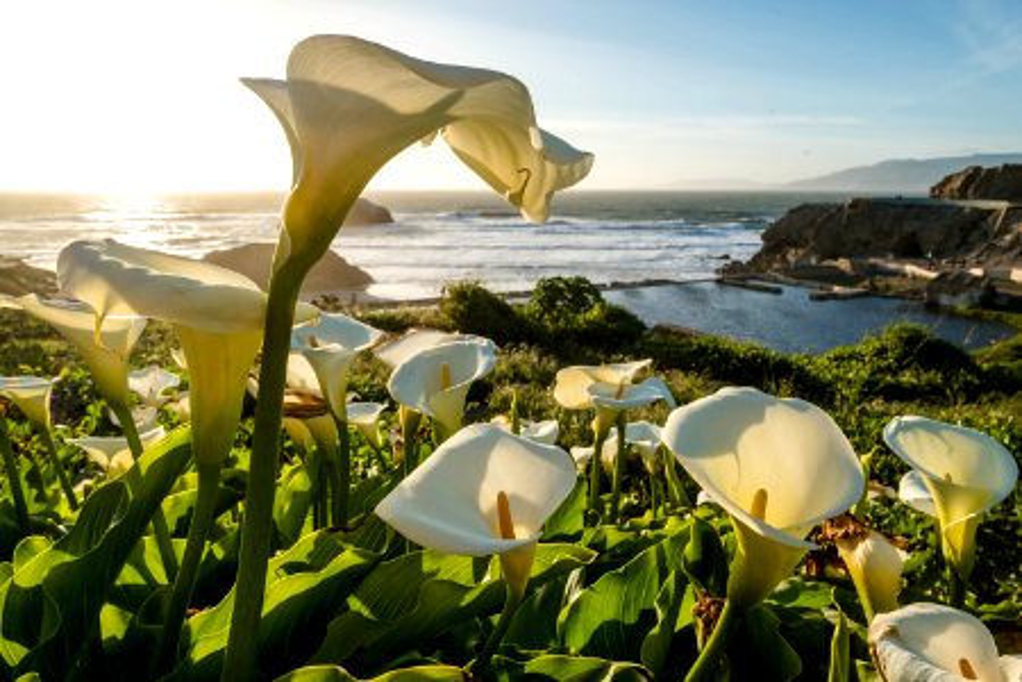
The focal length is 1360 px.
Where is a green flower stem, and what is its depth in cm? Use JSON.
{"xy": [189, 564], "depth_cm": 81.5}
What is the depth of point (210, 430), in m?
0.768
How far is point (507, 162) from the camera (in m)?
0.741
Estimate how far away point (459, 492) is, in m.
0.779
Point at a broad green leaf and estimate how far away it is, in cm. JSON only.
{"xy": [428, 601], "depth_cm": 86.1}
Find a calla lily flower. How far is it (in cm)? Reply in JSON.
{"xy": [400, 119], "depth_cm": 67.0}
